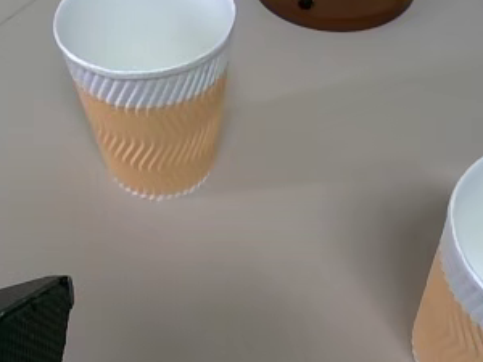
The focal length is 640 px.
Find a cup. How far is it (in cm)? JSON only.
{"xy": [140, 29], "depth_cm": 28.0}
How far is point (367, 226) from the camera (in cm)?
29.4
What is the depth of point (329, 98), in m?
0.341
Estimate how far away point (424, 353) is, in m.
0.239
